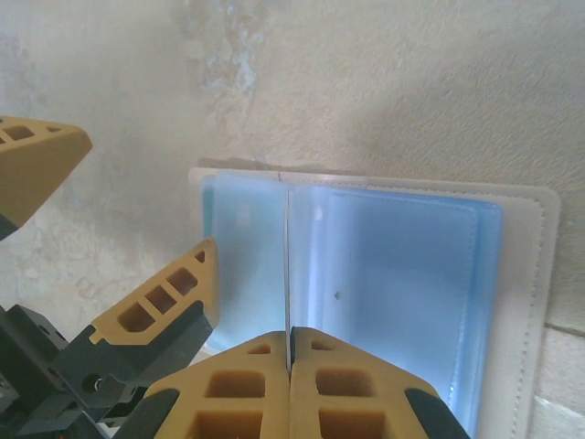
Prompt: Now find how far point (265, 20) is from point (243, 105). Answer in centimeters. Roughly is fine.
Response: 4 centimeters

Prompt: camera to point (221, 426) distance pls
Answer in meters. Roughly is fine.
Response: 0.06 meters

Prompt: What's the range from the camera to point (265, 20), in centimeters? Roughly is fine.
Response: 16 centimeters

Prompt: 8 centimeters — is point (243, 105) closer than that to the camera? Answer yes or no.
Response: No

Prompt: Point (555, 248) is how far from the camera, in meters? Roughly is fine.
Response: 0.10 meters

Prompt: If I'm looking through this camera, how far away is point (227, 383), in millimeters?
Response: 73 millimeters

